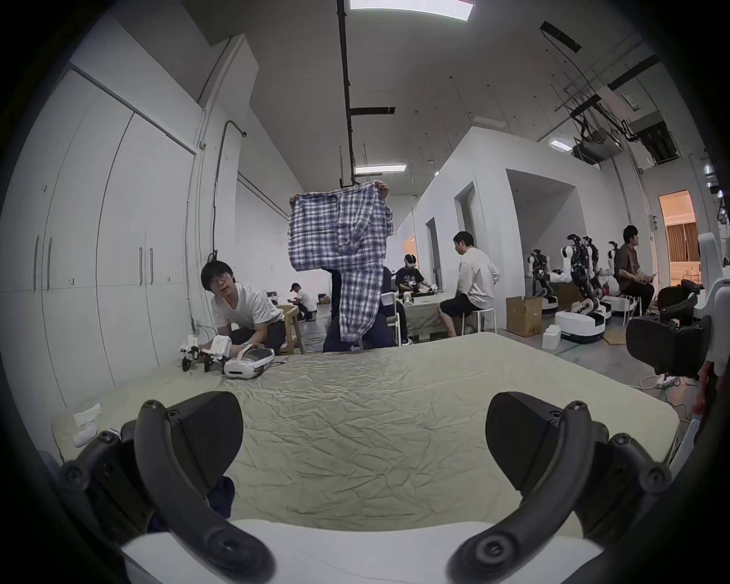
* **viewer distance to the spot at column 459, row 213:** 372 centimetres
* **far object the spot at column 534, row 313 vs the spot at column 200, row 329:** the spot at column 534, row 313
* **nearest to cam (the spot at column 272, row 111|the spot at column 295, row 128):** the spot at column 272, row 111
* **camera range to the spot at column 429, row 331:** 272 centimetres
* **the spot at column 494, row 234 depth (from camera):** 264 centimetres
